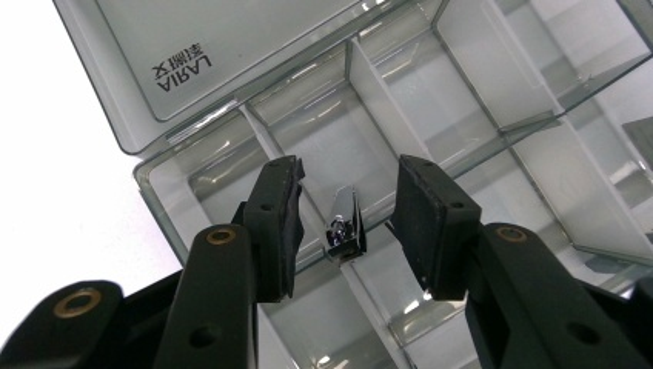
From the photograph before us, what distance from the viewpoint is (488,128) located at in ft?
0.517

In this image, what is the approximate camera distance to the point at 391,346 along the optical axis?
0.496 feet

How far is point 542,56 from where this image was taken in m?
0.159

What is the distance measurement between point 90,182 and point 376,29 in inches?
6.26

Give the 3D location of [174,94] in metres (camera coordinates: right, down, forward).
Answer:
(-0.066, -0.039, 0.145)

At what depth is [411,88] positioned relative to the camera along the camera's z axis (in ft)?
0.525

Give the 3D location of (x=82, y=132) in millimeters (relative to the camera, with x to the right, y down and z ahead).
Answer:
(-122, -26, 165)

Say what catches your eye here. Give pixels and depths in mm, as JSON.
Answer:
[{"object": "small silver nail clipper", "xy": [344, 226], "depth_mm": 120}]

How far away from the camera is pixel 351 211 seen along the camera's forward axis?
0.115m

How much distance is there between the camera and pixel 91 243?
0.163 metres

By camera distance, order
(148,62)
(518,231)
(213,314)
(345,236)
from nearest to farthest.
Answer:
(213,314), (518,231), (345,236), (148,62)

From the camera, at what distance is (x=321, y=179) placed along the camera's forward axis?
0.527 feet

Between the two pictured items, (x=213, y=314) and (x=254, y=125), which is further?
(x=254, y=125)

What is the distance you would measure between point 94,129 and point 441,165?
17.1cm

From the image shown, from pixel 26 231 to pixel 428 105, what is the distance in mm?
207

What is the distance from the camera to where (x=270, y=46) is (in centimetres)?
14.5

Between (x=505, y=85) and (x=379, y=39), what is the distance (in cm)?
6.1

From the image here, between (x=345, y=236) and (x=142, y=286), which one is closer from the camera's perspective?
(x=345, y=236)
